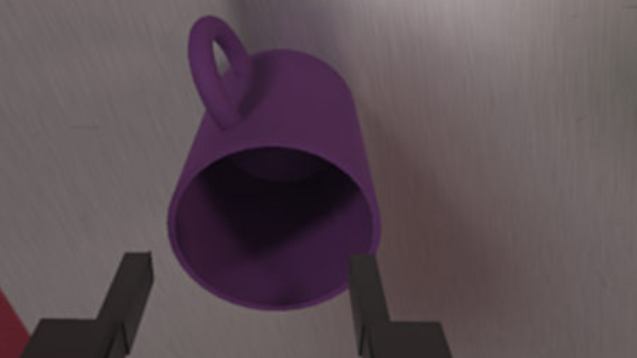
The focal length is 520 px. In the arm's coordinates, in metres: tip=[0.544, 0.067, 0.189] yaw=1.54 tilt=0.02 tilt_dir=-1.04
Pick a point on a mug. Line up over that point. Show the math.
Mug: pixel (272, 196)
Spot straight below the gripper: (271, 97)
Offset right in the image ≈ 0.002 m
Offset up in the image ≈ -0.053 m
Image right, in the arm's axes = (cos(yaw), sin(yaw)) = (cos(1.54), sin(1.54)) = (0.031, 1.000)
Image up, in the arm's axes = (-sin(yaw), cos(yaw)) = (-1.000, 0.031)
Move = offset right × image right + offset up × image up = 0.002 × (0.031, 1.000) + (-0.053) × (-1.000, 0.031) = (0.053, 0.000) m
Target = tip + move = (0.544, 0.067) + (0.053, 0.000) = (0.597, 0.067) m
Distance to move = √(0.053² + 0.000²) = 0.053 m
Lined up before the move (within 0.02 m)? 0.053 ≥ 0.02, so no
